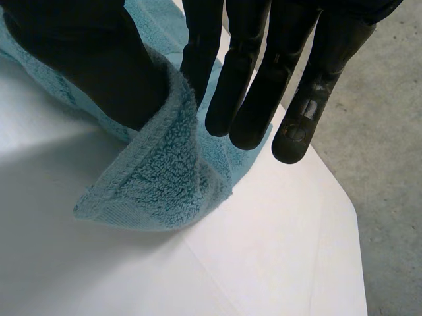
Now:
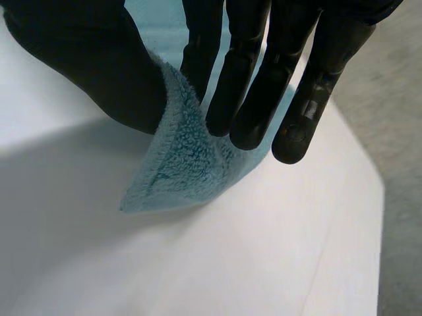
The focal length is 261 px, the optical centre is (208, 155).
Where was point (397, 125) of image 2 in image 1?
[362, 150]
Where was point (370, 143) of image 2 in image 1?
[338, 168]
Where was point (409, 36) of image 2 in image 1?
[363, 68]
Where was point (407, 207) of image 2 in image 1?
[378, 230]
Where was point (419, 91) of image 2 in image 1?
[377, 117]
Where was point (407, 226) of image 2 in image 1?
[380, 250]
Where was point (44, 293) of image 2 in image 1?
out of view
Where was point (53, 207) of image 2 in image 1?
out of view
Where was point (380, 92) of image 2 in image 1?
[343, 119]
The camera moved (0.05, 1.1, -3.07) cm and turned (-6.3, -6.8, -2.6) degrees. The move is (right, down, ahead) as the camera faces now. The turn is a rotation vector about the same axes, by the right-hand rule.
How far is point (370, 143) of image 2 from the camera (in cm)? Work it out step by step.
Same point in image 1: (338, 168)
Lens distortion: small
Corrected for the turn = (338, 168) rotated by (6.3, 6.8, 2.6) degrees = (379, 146)
Disparity in x = 379 − 370 = 9 px, too small to triangulate
Estimated depth ≈ 63.6 cm
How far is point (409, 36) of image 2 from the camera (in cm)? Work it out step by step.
Same point in image 1: (363, 68)
Lens distortion: small
Corrected for the turn = (363, 68) rotated by (6.3, 6.8, 2.6) degrees = (422, 34)
Disparity in x = 422 − 409 = 13 px
Pixels from centre = 422 − 208 = 214 px
Depth = (focal length × move right − pixels from centre × move ahead) / disparity = (261 × 0.05 − 214 × (-3.07)) / 13 = (13.05 − (-656.98)) / 13 = 670.03 / 13 = 51.5 cm
